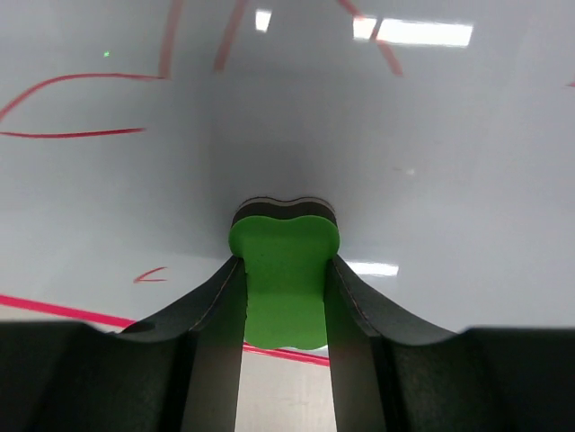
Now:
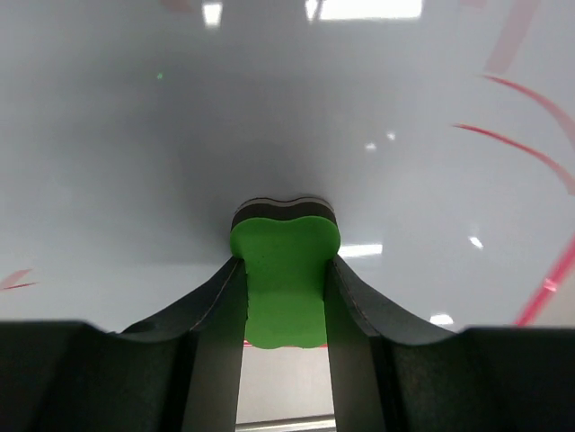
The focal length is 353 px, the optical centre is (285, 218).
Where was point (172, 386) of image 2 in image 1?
on the gripper
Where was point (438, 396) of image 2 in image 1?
on the gripper
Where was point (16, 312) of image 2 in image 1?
[112, 311]
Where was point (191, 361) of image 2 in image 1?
on the gripper
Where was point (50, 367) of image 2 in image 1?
on the gripper
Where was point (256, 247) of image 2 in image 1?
moved
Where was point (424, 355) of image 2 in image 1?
on the gripper
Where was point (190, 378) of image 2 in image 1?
on the gripper
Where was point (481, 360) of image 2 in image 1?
on the gripper
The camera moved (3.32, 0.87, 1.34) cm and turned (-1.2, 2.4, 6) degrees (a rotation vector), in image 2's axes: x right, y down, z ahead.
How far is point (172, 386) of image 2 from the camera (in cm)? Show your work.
Match in image 1: it moves with the camera, so can't triangulate
Estimated depth: about 5.6 cm
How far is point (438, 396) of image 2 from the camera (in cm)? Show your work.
Match in image 1: it moves with the camera, so can't triangulate
Estimated depth: about 4.4 cm
